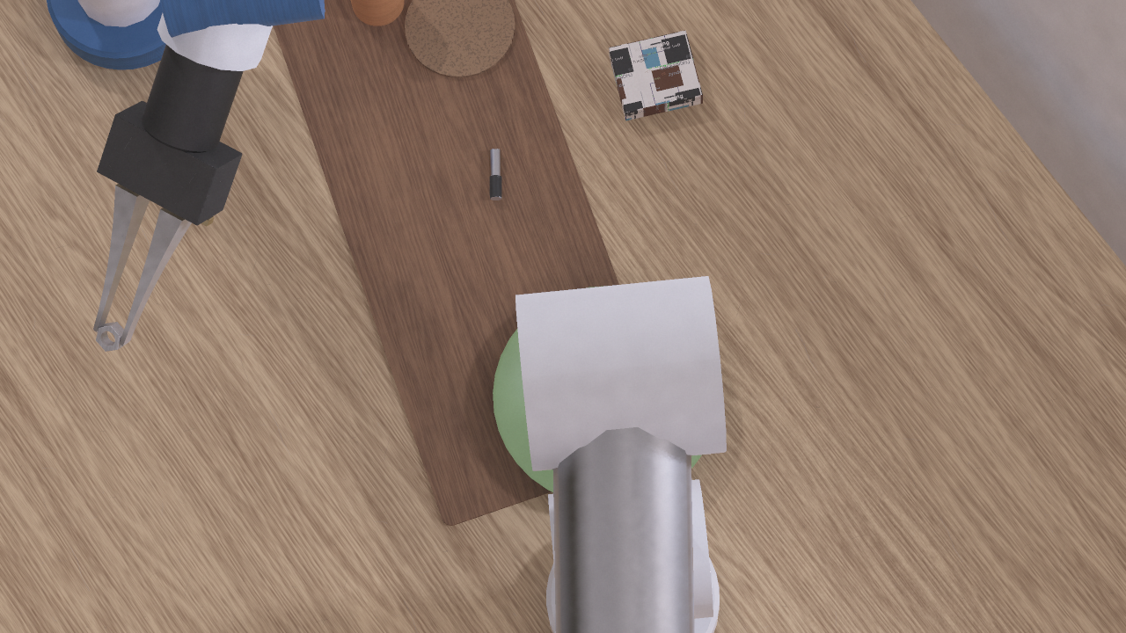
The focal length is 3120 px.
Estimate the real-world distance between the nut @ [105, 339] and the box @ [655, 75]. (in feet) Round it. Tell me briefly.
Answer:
2 feet
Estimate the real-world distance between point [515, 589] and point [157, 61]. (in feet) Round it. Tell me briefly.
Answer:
2 feet
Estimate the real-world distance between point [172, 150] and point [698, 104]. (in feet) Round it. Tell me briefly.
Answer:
2 feet
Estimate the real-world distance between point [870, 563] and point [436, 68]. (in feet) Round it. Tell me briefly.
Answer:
2 feet
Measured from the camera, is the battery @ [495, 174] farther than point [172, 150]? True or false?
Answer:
True
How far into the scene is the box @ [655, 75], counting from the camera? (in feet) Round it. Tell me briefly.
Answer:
9 feet or so.
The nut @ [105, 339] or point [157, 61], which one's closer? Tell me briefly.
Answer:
The nut @ [105, 339].
